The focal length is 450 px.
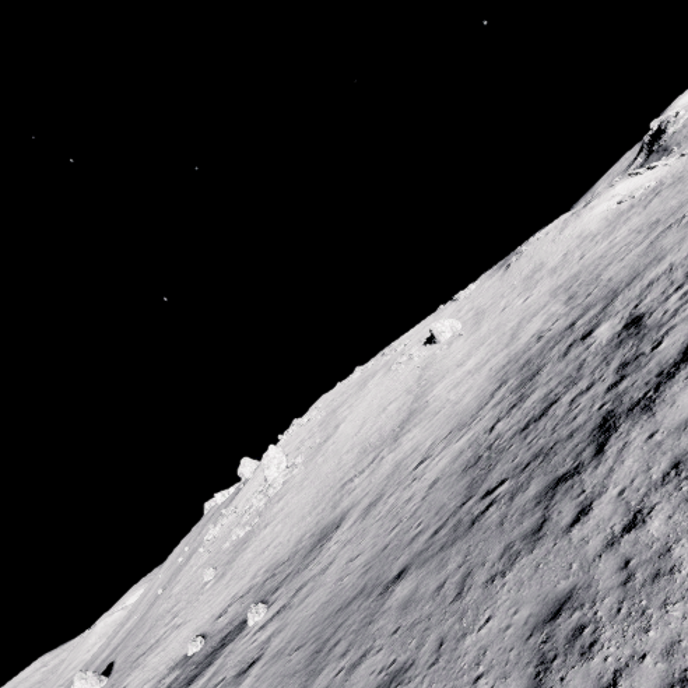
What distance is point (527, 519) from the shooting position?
10705 millimetres

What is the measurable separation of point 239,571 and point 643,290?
1269 inches

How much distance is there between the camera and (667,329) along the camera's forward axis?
1398 cm

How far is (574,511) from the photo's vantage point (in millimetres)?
9549

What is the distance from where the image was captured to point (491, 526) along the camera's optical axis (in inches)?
465

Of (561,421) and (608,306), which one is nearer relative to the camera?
(561,421)

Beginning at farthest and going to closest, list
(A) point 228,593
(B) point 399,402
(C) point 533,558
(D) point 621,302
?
(B) point 399,402 → (A) point 228,593 → (D) point 621,302 → (C) point 533,558

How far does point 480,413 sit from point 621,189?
38756 mm

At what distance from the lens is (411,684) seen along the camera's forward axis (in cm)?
879

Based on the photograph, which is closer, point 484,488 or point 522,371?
point 484,488

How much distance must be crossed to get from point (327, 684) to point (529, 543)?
6262 mm

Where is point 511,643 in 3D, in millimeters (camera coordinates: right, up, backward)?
(2837, -5074, -7665)

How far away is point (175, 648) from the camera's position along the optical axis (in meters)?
29.9

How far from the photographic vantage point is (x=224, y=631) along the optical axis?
982 inches

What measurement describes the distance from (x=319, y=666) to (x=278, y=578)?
46.9ft

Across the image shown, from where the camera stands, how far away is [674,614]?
5.85 metres

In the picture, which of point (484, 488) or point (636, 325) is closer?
point (484, 488)

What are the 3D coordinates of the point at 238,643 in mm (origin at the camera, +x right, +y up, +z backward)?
(-4866, -13913, -21076)

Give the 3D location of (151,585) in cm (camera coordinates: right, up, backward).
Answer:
(-3190, -4018, -7553)

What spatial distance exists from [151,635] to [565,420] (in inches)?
1585

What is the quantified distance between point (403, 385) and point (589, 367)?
28.2 meters

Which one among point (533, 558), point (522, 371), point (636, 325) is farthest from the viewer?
point (522, 371)

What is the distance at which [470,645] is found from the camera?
8432 mm
